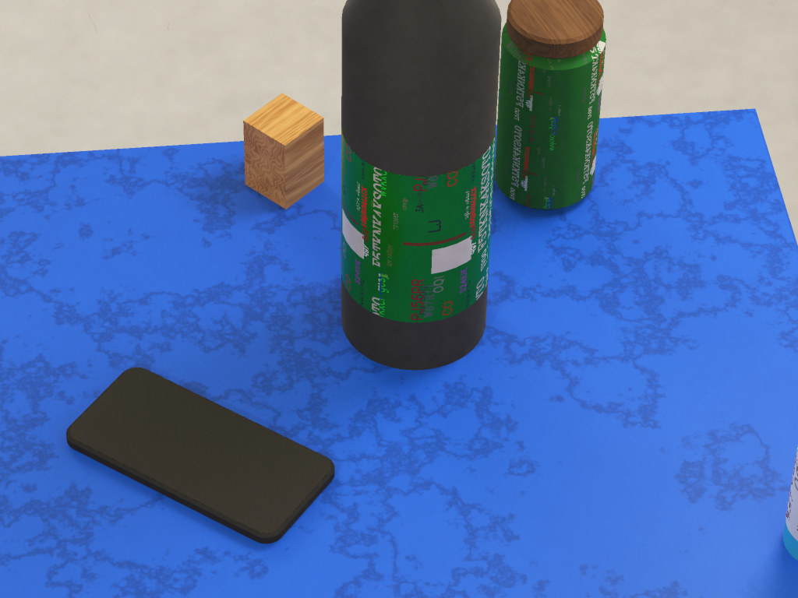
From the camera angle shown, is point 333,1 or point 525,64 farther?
point 333,1

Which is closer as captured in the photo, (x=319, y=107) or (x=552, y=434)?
(x=552, y=434)

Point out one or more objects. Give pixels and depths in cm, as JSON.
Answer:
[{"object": "phone", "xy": [201, 455], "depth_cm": 165.7}, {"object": "jar", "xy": [549, 101], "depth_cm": 175.2}]

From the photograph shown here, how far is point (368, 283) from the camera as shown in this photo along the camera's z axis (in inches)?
66.22

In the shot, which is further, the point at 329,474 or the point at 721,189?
the point at 721,189

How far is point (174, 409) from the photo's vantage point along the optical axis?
5.520ft

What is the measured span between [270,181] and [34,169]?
0.508 feet

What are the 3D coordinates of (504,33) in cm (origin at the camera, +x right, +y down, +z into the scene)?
(6.4, -16.2, 175.6)

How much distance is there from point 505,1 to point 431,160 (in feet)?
6.15

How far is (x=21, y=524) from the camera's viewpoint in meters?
1.63

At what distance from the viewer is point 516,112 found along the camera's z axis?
1.77m

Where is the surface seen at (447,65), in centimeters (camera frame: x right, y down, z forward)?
(2.6, -12.6, 155.9)

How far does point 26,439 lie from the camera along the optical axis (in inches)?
65.93

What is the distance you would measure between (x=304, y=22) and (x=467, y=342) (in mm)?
1741

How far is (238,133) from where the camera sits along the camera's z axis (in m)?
3.28

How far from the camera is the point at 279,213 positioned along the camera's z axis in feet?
5.96

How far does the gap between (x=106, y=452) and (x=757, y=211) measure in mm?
452

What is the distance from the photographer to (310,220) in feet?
5.95
